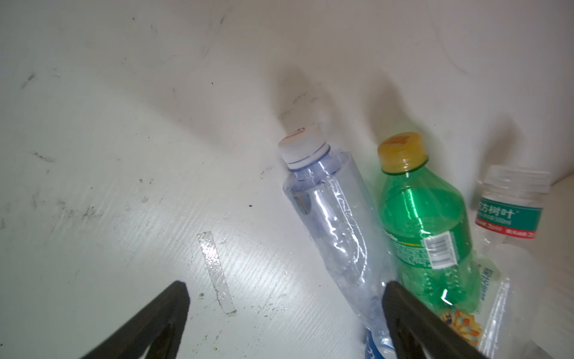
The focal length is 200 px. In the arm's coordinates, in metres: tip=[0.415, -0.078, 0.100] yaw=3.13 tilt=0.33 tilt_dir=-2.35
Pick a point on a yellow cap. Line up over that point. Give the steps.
Yellow cap: at (401, 151)
Where the gripper would land: (261, 218)
Gap right in the image ≈ 0.094 m
Gap up in the image ≈ 0.057 m
Image right, in the arm's axes = (cos(yaw), sin(yaw)) = (cos(3.13), sin(3.13)) = (-1.000, 0.012)
Image up, in the arm's axes = (-sin(yaw), cos(yaw)) = (-0.012, -1.000)
Move = gap right · image right + gap up · image up = 0.094 · (-1.000, 0.012) + 0.057 · (-0.012, -1.000) = (-0.095, -0.056) m
New position = tip + move = (0.415, -0.078) + (-0.095, -0.056) = (0.320, -0.134) m
Length of the move = √((-0.095)² + (-0.056)²) = 0.110 m
Lined up already (within 0.02 m)? 0.110 ≥ 0.02, so no
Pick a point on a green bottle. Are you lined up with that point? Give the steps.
Green bottle: at (421, 206)
Where the gripper would land: (261, 218)
Gap right in the image ≈ 0.113 m
Gap up in the image ≈ 0.019 m
Image right, in the arm's axes = (cos(yaw), sin(yaw)) = (cos(3.13), sin(3.13)) = (-1.000, 0.012)
Image up, in the arm's axes = (-sin(yaw), cos(yaw)) = (-0.012, -1.000)
Move = gap right · image right + gap up · image up = 0.113 · (-1.000, 0.012) + 0.019 · (-0.012, -1.000) = (-0.113, -0.018) m
New position = tip + move = (0.415, -0.078) + (-0.113, -0.018) = (0.302, -0.096) m
Length of the move = √((-0.113)² + (-0.018)²) = 0.114 m
Lined up (within 0.02 m)? 0.114 ≥ 0.02, so no
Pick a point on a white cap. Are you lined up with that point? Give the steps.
White cap: at (303, 146)
Where the gripper would land: (261, 218)
Gap right in the image ≈ 0.023 m
Gap up in the image ≈ 0.061 m
Image right, in the arm's axes = (cos(yaw), sin(yaw)) = (cos(3.13), sin(3.13)) = (-1.000, 0.012)
Image up, in the arm's axes = (-sin(yaw), cos(yaw)) = (-0.012, -1.000)
Move = gap right · image right + gap up · image up = 0.023 · (-1.000, 0.012) + 0.061 · (-0.012, -1.000) = (-0.024, -0.061) m
New position = tip + move = (0.415, -0.078) + (-0.024, -0.061) = (0.391, -0.139) m
Length of the move = √((-0.024)² + (-0.061)²) = 0.066 m
Lined up (within 0.02 m)? 0.066 ≥ 0.02, so no
